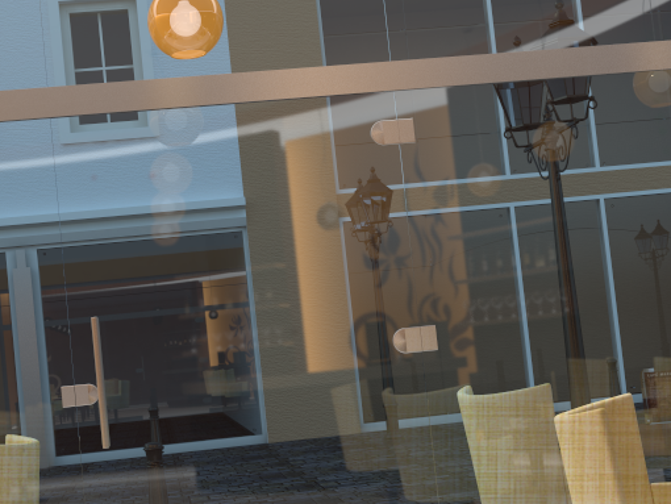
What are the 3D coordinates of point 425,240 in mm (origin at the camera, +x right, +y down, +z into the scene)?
(429, -56, 5620)

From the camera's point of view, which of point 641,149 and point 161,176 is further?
point 641,149

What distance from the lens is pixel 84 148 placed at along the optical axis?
5.41 meters

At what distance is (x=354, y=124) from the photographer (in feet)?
18.4

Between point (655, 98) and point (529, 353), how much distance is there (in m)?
1.42

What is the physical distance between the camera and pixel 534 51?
19.0 ft

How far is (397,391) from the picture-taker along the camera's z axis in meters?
5.53

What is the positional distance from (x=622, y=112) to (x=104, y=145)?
2526 mm

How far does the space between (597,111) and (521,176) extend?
51cm

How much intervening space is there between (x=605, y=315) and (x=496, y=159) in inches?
36.1

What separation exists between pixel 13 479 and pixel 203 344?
1.06m

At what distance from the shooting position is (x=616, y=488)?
3.84 metres

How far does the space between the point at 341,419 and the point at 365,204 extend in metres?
1.02

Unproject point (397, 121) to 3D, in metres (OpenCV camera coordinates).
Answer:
(0.30, -0.62, 5.65)

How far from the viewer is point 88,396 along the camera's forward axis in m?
5.30

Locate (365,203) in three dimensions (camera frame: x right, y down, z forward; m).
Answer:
(0.14, -0.23, 5.59)

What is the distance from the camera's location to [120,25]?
549cm

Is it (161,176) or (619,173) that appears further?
(619,173)

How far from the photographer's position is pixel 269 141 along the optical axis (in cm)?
555

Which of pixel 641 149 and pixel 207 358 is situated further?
pixel 641 149

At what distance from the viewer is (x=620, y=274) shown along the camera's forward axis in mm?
5754
